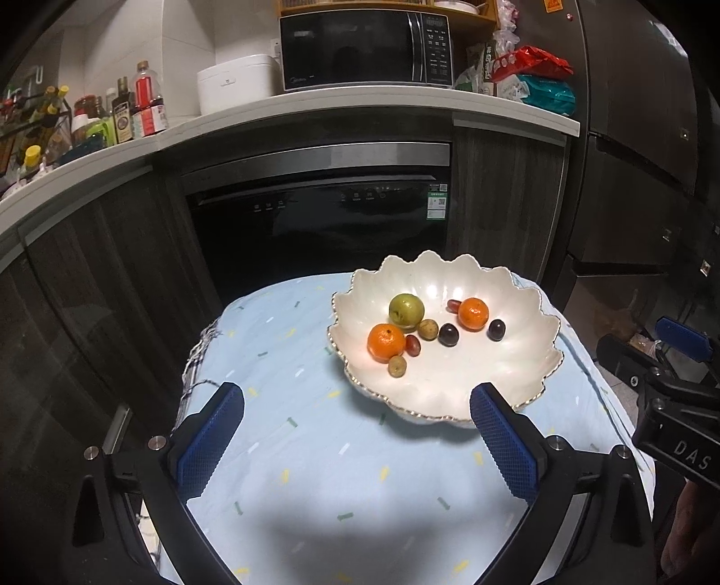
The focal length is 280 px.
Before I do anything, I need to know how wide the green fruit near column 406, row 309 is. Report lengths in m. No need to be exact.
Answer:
0.05
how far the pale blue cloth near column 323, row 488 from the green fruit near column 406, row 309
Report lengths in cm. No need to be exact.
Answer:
23
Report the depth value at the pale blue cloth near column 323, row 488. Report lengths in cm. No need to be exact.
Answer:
22
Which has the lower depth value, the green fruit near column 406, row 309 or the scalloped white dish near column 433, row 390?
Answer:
scalloped white dish
